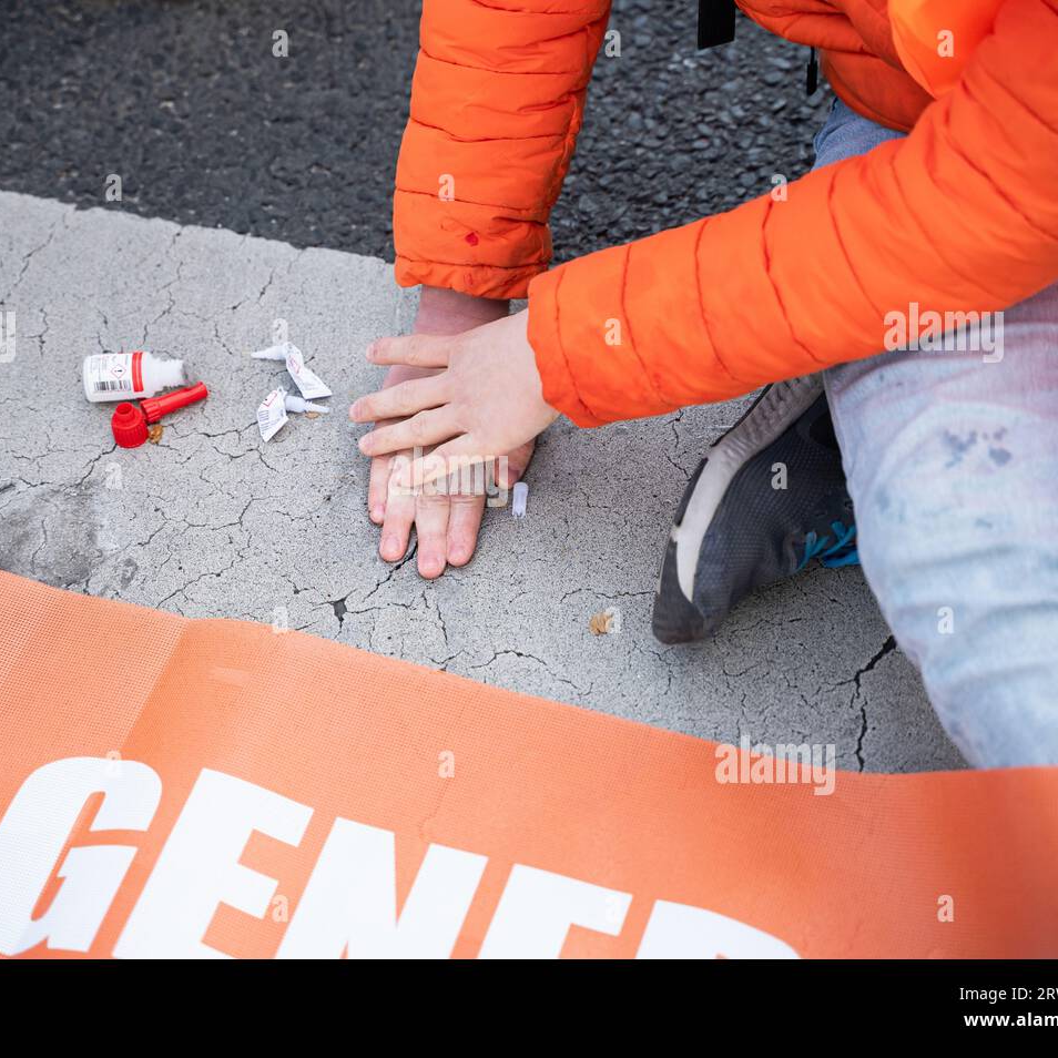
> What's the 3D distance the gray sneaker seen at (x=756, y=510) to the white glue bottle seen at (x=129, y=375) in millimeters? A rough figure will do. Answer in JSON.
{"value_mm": 466}
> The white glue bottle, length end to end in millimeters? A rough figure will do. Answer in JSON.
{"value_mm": 72}
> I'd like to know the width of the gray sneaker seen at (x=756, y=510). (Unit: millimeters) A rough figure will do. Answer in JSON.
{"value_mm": 110}
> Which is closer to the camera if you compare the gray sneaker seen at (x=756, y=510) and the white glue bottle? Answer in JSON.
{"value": "gray sneaker"}
